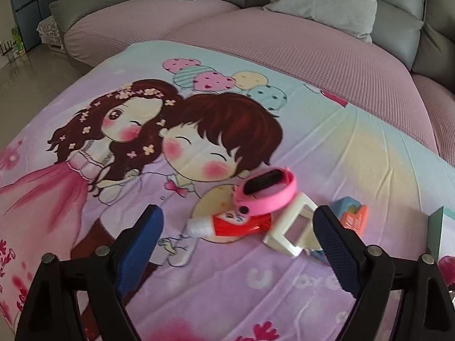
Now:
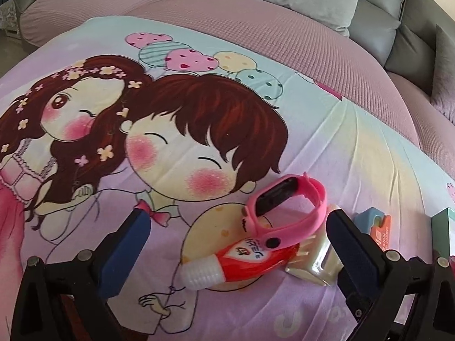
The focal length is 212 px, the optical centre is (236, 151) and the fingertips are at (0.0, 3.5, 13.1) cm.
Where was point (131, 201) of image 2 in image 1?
[163, 180]
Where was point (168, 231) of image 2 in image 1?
[185, 200]
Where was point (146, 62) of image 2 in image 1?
[179, 85]
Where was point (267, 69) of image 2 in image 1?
[276, 84]
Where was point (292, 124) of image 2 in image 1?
[288, 129]
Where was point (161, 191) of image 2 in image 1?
[184, 174]
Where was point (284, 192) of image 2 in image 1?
[269, 179]
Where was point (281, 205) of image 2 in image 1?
[266, 189]
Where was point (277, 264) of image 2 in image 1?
[254, 229]
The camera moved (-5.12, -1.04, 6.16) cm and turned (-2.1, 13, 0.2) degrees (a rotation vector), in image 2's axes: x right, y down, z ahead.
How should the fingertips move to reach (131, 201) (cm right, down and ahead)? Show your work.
Same point in image 1: (163, 180)
Lens distortion: too large to triangulate
Estimated depth ≈ 12.8 cm
Right of the camera ≈ -7.2 cm
Down from the camera ≈ 3.4 cm
Offset = (right, down, depth) - fingertips = (-7.2, 3.4, 12.8) - (0.0, 3.5, 13.1) = (-7.2, -0.1, -0.3) cm
Is that point where the fingertips would close? no
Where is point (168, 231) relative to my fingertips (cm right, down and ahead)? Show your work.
Same point in image 1: (185, 200)
Lens distortion: large, but it has little effect on this depth
Corrected for the turn = (185, 200) rotated by (2.1, -13, -0.2) degrees = (131, 196)
Disparity in x = 131 - 168 = -37 px
Pixels from centre = 131 - 236 = -105 px
Depth = (focal length × move right - pixels from centre × move ahead) / disparity = (212 × (-5.12) - (-105) × 6.16) / (-37) = (-1085.44 - (-646.8)) / (-37) = -438.64 / (-37) = 11.9 cm
Right of the camera ≈ -4.2 cm
Down from the camera ≈ 5.0 cm
Offset = (right, down, depth) - fingertips = (-4.2, 5.0, 11.9) - (0.0, 3.5, 13.1) = (-4.2, 1.5, -1.2) cm
Is that point where the fingertips would close? maybe
